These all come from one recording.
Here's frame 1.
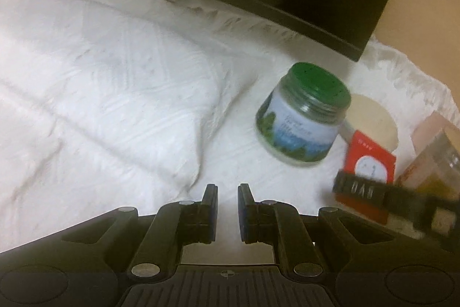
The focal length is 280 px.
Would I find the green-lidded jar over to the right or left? right
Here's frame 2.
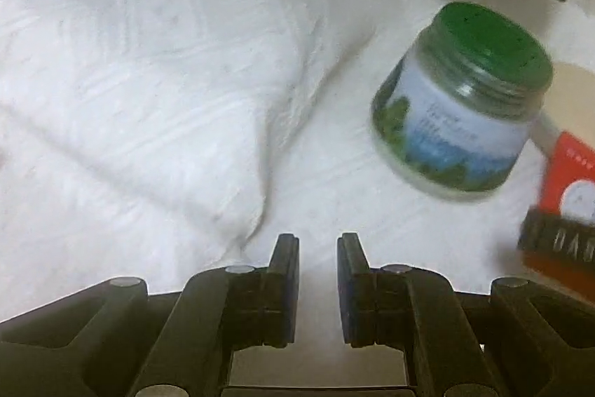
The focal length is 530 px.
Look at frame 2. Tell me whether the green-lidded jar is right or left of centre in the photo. right
